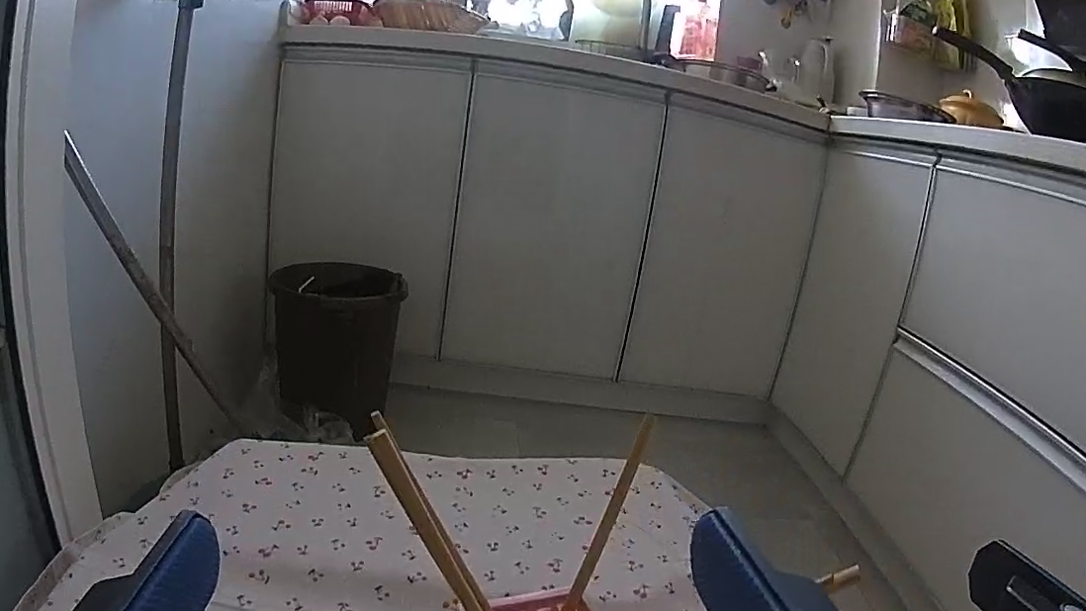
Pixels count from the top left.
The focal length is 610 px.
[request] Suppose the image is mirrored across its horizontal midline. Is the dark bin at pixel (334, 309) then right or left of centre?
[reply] left
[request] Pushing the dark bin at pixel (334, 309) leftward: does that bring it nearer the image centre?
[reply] no
